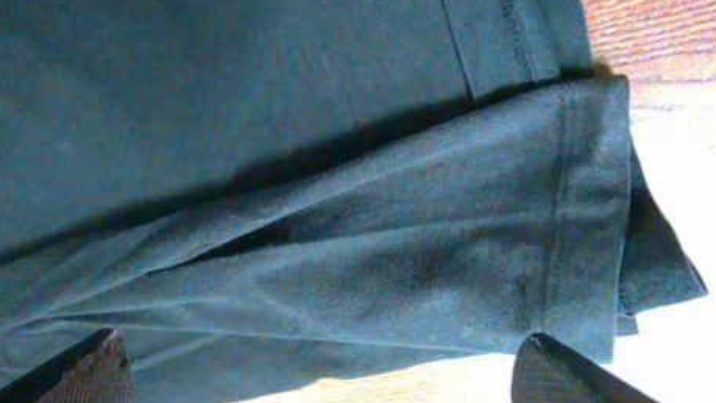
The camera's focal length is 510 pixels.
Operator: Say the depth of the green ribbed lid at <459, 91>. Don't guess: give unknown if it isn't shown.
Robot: unknown
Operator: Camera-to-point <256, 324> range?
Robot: Looks like 24.3 cm.
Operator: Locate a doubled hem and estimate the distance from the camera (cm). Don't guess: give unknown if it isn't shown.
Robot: <576, 222>, 21.4 cm
